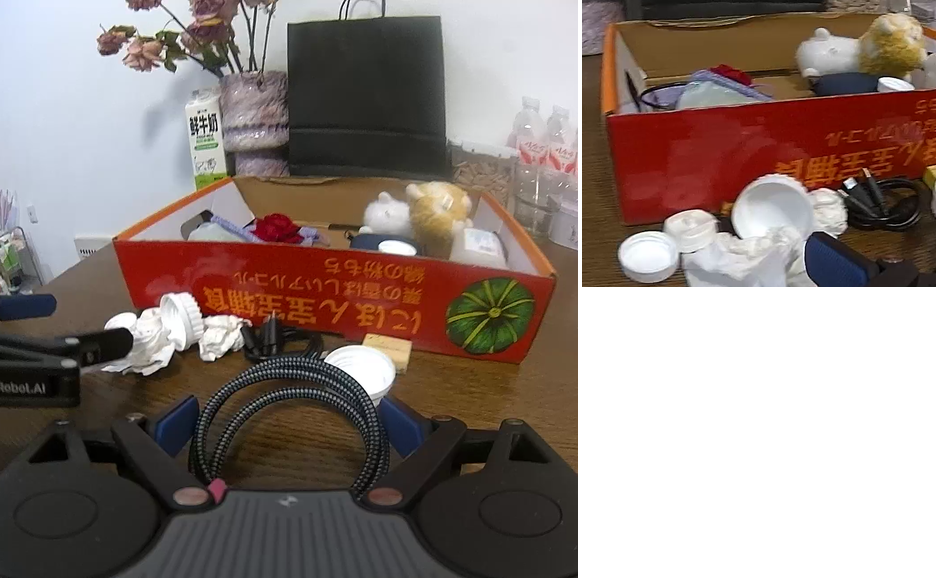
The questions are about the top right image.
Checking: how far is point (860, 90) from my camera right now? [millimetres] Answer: 348
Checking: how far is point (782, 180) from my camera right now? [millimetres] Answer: 201
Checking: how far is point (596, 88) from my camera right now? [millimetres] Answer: 415
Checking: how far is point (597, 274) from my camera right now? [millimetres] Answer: 188
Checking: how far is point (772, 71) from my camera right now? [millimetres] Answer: 460
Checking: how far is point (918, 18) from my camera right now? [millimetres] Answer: 597
